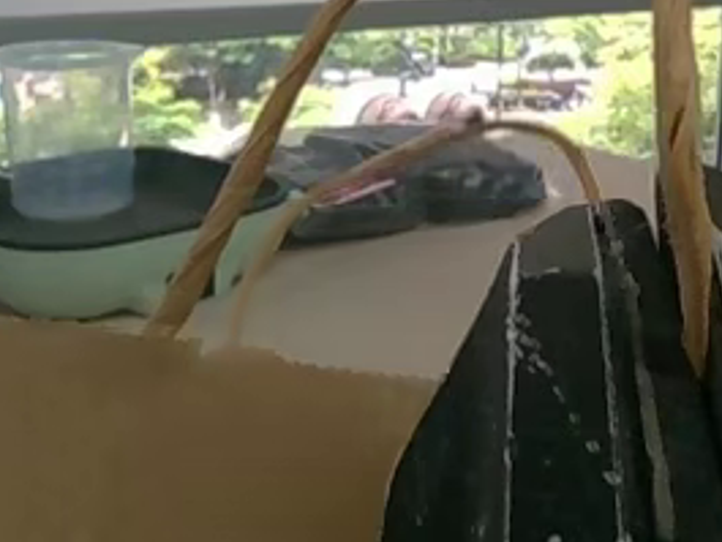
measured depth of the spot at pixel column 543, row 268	73 millimetres.
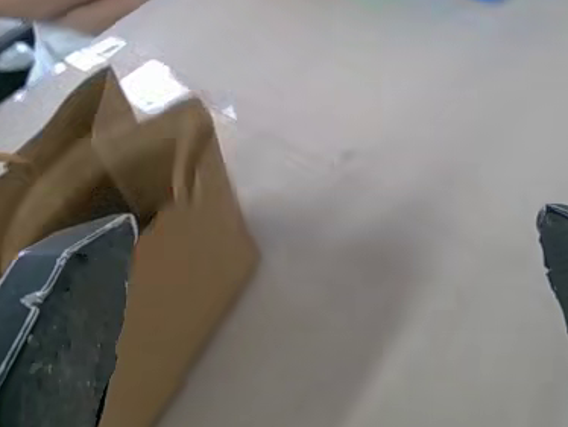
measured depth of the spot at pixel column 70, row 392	75 millimetres.
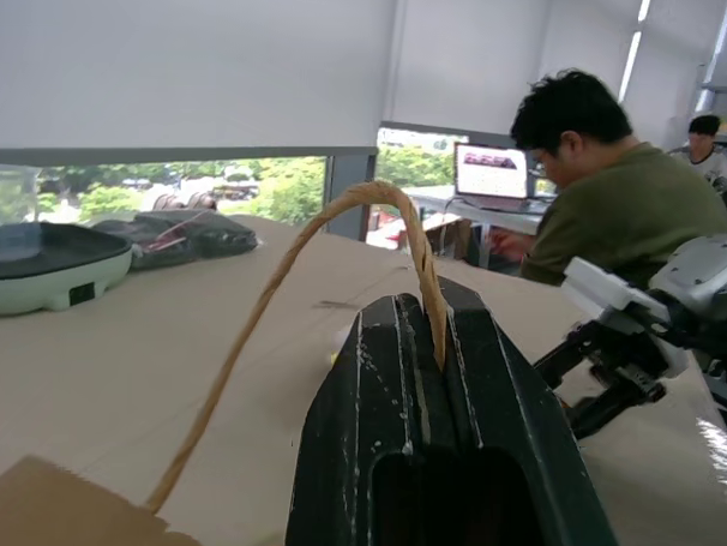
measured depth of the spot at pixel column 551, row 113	959 millimetres.
